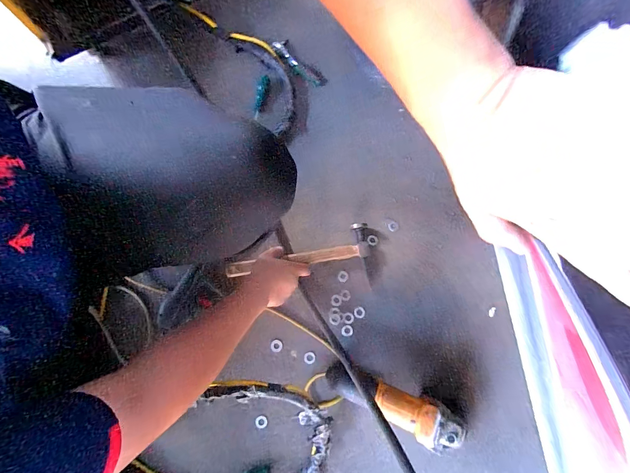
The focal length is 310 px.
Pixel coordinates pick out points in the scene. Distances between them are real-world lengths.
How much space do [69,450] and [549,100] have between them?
0.588m

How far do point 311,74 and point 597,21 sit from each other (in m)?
0.678

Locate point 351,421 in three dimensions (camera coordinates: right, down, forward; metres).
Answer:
(0.074, 0.374, 0.625)

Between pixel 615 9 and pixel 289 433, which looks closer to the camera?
pixel 615 9

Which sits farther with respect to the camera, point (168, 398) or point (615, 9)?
point (168, 398)

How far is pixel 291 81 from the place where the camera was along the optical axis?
75.7 centimetres

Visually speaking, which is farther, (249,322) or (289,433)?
(289,433)

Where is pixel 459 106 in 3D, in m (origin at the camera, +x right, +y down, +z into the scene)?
(0.092, -0.083, 0.196)

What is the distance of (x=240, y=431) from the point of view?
0.626m

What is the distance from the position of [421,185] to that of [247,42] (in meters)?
0.556

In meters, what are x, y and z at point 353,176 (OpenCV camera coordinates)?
(0.089, -0.140, 0.724)

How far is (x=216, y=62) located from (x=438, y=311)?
0.818 meters

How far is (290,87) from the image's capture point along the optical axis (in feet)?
2.486

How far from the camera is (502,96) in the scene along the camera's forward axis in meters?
0.186

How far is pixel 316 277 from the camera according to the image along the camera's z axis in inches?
26.74

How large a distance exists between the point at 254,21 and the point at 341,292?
2.180 feet

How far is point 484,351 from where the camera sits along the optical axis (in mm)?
653

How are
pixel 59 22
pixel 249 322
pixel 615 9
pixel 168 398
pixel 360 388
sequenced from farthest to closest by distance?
pixel 59 22 → pixel 360 388 → pixel 249 322 → pixel 168 398 → pixel 615 9

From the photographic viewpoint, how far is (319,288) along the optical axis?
0.677 m

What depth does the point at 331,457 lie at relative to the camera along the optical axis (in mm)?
617

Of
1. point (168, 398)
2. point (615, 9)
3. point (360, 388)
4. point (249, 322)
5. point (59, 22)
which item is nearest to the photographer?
point (615, 9)

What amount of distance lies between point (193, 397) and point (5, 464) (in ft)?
0.679

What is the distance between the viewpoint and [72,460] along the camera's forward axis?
0.372 m
